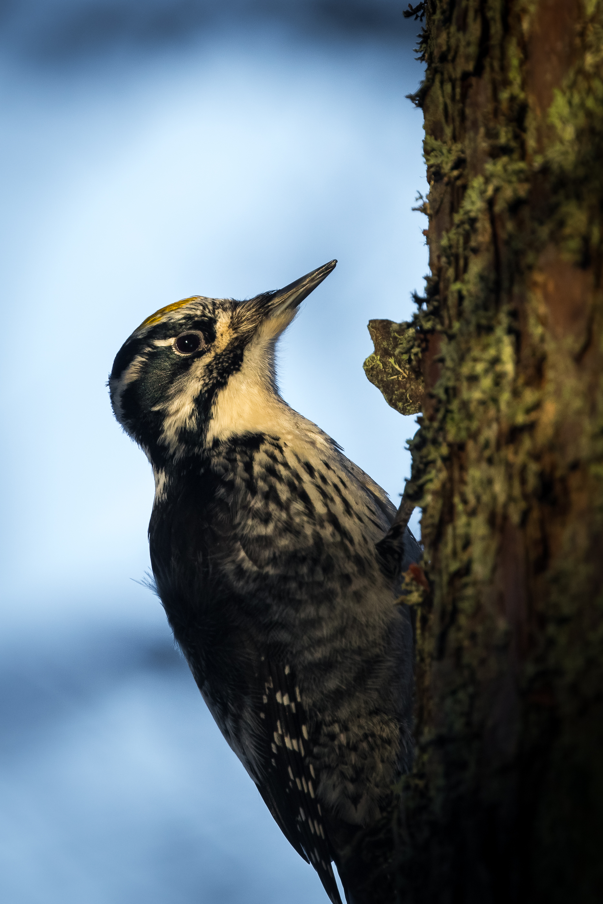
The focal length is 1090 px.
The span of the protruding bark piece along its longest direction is 3.0 cm.
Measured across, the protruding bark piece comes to 1.7 cm.
